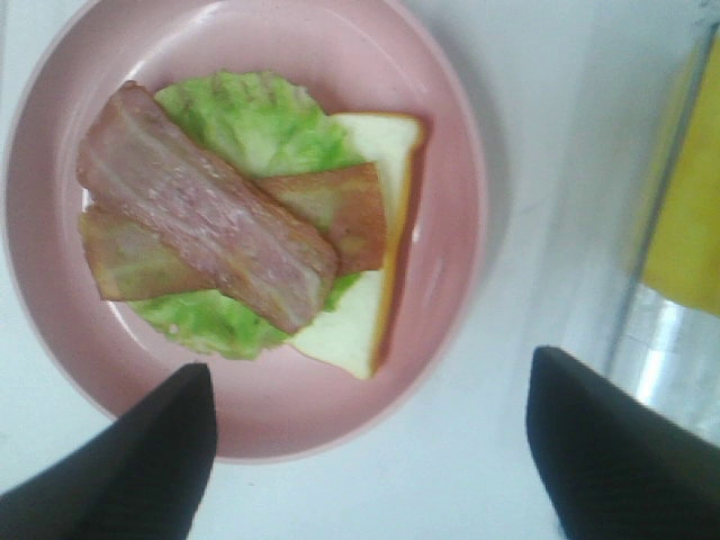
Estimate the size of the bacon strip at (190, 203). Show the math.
True size ≈ 12.5 cm
Opposite edges: (94, 124), (319, 308)
Apparent size = sqrt((319 - 94)^2 + (308 - 124)^2) = 291 px
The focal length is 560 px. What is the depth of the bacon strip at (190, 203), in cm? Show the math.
Depth = focal length * true size / apparent size = 560 * 12.5 / 291 = 24.1 cm
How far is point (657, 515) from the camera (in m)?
0.073
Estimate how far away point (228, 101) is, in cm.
22.2
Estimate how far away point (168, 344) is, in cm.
26.9
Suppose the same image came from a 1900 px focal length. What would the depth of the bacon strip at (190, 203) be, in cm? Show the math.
Depth = focal length * true size / apparent size = 1900 * 12.5 / 291 = 81.6 cm
